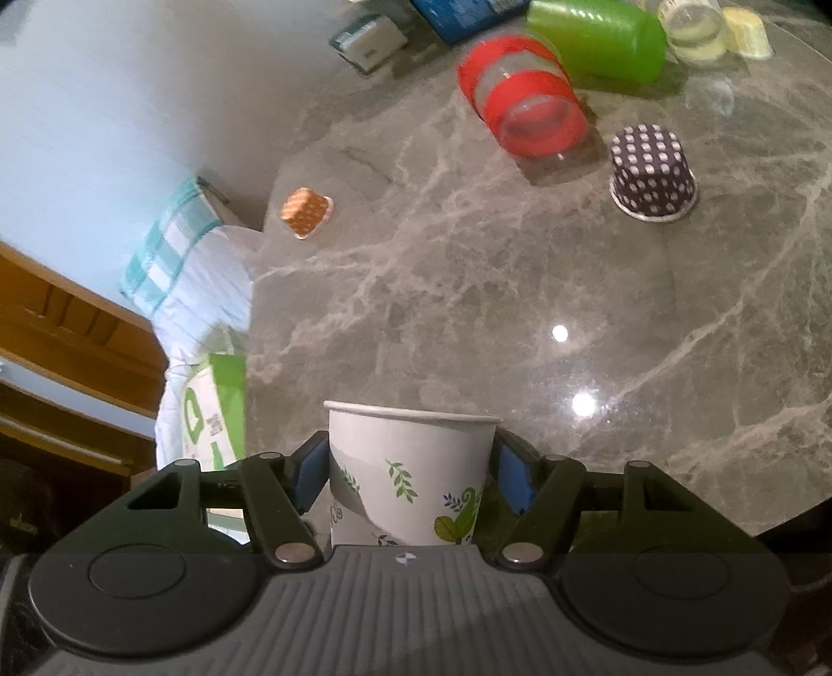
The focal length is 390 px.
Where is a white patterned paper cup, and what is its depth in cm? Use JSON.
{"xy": [405, 472], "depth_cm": 10.8}
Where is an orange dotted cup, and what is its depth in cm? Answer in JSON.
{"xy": [307, 209], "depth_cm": 32.5}
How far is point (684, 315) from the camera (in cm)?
13.8
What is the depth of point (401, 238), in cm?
26.3
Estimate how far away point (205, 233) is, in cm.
69.9
